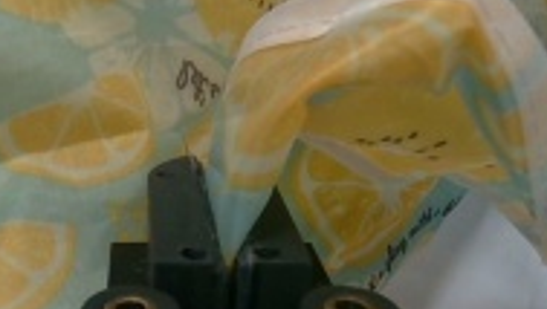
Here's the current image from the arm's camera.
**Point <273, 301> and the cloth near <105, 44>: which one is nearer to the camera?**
point <273, 301>

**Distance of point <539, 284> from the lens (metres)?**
roughly 0.209 m

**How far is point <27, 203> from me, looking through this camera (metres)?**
roughly 0.118 m

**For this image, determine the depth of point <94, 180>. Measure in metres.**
roughly 0.122 m

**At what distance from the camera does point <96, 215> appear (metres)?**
roughly 0.117 m

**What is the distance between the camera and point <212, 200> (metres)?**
roughly 0.096 m

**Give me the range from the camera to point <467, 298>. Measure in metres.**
roughly 0.206 m

